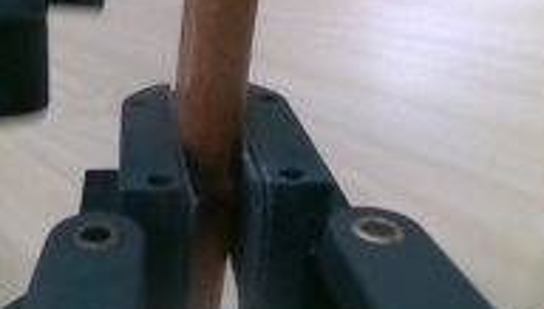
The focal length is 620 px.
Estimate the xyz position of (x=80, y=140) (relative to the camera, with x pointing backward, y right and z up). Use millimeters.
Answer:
(-345, -111, 8)

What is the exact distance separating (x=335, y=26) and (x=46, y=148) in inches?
7.34

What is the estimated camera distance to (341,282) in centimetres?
7.4

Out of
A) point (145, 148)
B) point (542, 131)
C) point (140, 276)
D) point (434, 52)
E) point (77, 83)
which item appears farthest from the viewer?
point (77, 83)

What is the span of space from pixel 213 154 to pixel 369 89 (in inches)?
9.66

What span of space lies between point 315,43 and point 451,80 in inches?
3.31

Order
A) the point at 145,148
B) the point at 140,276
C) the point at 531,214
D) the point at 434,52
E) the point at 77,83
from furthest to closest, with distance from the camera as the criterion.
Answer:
the point at 77,83, the point at 434,52, the point at 531,214, the point at 145,148, the point at 140,276

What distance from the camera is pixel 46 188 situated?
12.54 inches

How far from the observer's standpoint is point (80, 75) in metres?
0.404

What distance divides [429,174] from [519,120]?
4.8 cm

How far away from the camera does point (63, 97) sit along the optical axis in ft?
1.268

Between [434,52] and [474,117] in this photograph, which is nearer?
[474,117]

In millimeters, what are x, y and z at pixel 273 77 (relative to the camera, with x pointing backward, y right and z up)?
(-351, 0, 43)

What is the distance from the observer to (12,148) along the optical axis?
1.161 feet

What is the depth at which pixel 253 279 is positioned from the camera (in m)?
0.085

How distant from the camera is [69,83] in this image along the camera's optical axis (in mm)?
398

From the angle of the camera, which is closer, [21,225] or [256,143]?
[256,143]

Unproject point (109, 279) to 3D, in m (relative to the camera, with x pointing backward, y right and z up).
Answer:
(-0.063, -0.017, -0.013)

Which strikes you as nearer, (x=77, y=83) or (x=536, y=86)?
(x=536, y=86)

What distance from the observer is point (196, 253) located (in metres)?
0.095

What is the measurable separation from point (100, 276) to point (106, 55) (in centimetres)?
37.6

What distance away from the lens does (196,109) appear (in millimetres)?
85

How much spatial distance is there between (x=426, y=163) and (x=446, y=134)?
0.020 meters
